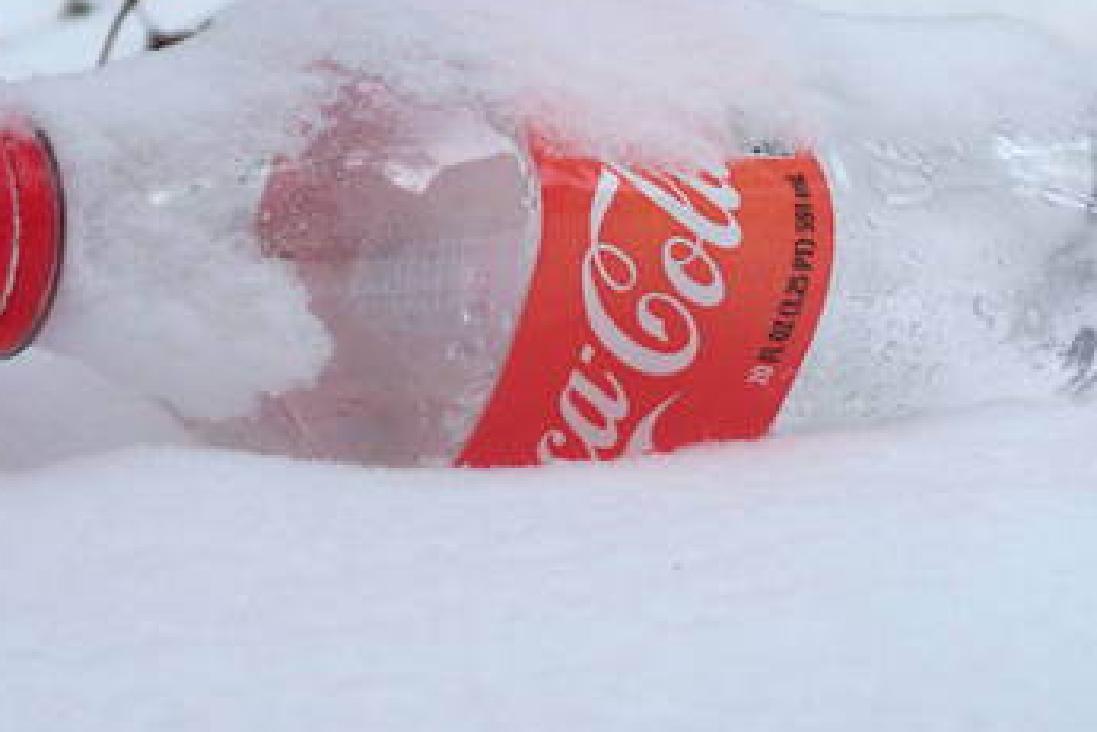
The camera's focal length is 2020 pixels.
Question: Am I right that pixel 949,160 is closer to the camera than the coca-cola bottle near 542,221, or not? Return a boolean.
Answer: False

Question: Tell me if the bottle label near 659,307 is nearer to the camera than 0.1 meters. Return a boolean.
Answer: False

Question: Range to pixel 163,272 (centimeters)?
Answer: 28.4 centimeters.

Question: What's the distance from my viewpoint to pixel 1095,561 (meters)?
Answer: 0.246 meters.

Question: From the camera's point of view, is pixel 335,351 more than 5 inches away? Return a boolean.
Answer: True

